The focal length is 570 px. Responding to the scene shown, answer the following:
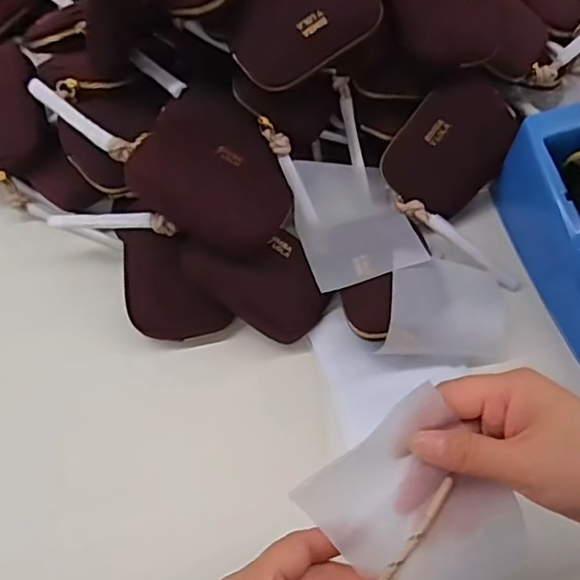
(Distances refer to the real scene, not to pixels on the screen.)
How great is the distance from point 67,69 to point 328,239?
0.256 m

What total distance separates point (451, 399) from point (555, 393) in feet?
0.168

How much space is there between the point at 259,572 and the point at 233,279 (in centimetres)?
24.3

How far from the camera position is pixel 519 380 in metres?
0.270

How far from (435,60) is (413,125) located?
5.2 cm

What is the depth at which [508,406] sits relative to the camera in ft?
0.878

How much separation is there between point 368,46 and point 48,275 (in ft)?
1.077

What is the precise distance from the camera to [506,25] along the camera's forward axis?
484mm

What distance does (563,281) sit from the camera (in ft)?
1.413

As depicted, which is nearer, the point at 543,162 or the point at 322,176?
the point at 543,162

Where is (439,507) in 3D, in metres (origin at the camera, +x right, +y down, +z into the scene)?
(0.078, 0.113, 0.277)

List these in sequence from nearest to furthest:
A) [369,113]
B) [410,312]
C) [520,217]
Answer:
[410,312], [520,217], [369,113]

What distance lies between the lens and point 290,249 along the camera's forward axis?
1.535 feet

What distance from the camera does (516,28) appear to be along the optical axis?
49.1cm

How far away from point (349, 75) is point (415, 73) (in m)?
0.059

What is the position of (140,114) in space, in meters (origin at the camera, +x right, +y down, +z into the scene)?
(-0.116, -0.138, 0.489)

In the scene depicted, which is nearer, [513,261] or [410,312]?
[410,312]

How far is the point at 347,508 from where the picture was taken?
279 mm

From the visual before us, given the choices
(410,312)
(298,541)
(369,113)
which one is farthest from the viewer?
(369,113)

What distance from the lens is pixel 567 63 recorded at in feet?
1.667

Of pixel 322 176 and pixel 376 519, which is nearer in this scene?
pixel 376 519

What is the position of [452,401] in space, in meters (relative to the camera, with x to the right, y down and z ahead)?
(0.085, 0.058, 0.281)

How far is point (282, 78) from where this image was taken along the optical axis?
17.88 inches
